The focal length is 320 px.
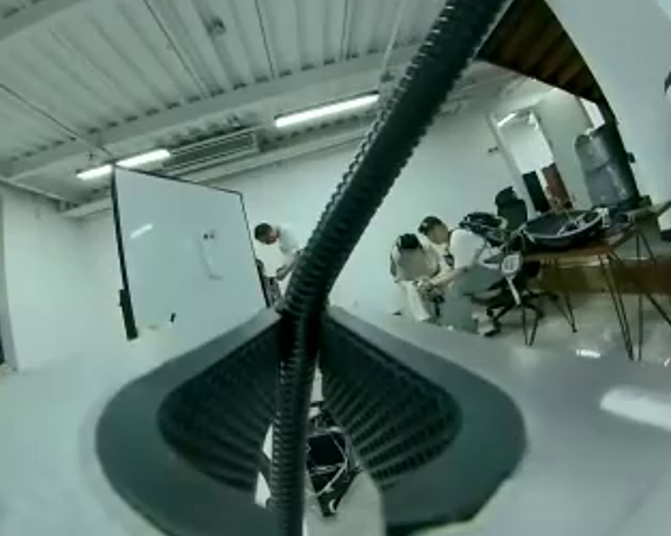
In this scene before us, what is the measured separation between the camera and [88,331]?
389.7 centimetres

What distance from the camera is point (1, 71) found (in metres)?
1.30

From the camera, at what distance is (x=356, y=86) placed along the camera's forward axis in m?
3.47

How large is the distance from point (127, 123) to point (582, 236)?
12.249 feet

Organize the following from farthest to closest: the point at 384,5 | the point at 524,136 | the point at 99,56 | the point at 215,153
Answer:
the point at 524,136, the point at 215,153, the point at 384,5, the point at 99,56

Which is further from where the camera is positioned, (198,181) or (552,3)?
(198,181)

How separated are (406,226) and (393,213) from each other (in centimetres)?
25.0

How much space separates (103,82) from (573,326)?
4.19 m

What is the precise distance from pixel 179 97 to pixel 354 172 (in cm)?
325.6

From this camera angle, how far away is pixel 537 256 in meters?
1.65

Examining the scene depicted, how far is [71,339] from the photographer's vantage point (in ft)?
11.73

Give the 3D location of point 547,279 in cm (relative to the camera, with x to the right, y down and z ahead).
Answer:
(209.1, 22.5, 308.7)

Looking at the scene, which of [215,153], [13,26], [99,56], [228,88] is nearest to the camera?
[13,26]

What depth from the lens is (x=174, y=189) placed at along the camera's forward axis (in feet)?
5.31

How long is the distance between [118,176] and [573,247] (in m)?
2.16

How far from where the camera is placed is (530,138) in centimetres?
499.4

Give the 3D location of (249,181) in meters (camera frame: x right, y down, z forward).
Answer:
(-1.170, -1.152, 4.209)

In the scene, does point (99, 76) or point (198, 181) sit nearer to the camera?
point (99, 76)

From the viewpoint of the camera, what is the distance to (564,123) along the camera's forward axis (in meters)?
4.24

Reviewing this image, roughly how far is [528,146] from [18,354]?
7.79m

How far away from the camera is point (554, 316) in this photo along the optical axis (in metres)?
2.66

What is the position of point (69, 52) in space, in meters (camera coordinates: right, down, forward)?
(-1.893, -1.387, 1.461)

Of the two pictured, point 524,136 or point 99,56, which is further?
point 524,136
